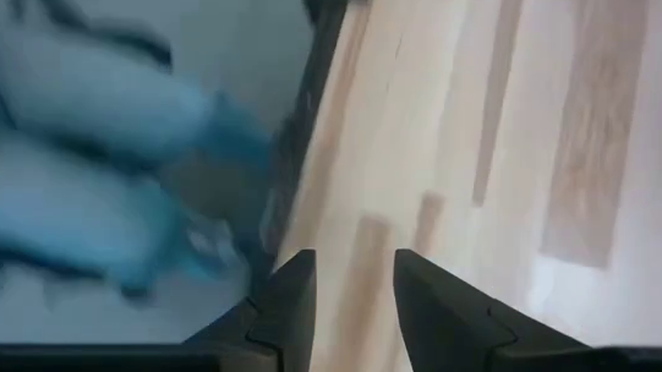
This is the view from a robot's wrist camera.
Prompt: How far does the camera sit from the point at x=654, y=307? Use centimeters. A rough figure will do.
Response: 27 centimeters, roughly.

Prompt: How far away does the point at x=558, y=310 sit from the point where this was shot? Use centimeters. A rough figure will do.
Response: That's 28 centimeters.

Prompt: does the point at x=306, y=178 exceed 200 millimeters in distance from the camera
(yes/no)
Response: yes

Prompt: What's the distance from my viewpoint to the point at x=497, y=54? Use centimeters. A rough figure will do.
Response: Maybe 32 centimeters.

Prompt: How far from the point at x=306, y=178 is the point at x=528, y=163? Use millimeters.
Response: Somewhere around 168 millimeters.

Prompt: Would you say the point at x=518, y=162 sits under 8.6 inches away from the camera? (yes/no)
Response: no

